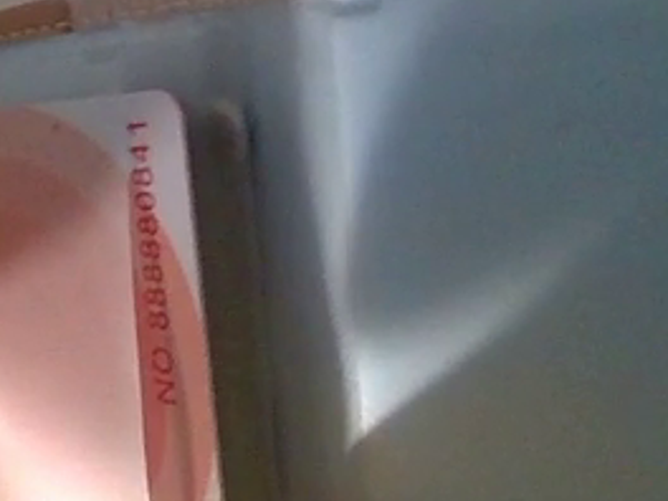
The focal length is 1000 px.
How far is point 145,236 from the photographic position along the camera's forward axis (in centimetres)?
9.7

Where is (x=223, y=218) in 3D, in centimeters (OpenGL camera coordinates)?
(-1.1, 0.3, -9.6)

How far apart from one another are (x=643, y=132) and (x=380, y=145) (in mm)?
23

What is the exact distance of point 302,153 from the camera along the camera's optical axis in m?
0.093

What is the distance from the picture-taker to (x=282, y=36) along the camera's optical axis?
92mm

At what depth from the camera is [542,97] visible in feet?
0.256

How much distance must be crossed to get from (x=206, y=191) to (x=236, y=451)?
2.6 cm

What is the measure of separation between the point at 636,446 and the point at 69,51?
0.225ft

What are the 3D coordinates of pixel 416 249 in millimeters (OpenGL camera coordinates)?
(7, 0, -89)

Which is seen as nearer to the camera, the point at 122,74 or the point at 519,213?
the point at 519,213

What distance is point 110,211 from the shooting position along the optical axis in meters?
0.100

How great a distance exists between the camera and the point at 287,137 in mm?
94

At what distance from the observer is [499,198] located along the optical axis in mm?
83

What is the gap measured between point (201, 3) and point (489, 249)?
37 mm

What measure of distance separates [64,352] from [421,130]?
49 millimetres

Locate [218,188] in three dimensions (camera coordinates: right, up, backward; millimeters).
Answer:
(-11, 6, -96)

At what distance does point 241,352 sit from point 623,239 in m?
0.038

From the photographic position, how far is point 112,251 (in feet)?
0.330

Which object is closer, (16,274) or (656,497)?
(656,497)

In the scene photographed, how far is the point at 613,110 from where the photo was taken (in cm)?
7.5

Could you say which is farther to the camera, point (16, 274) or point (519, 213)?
point (16, 274)
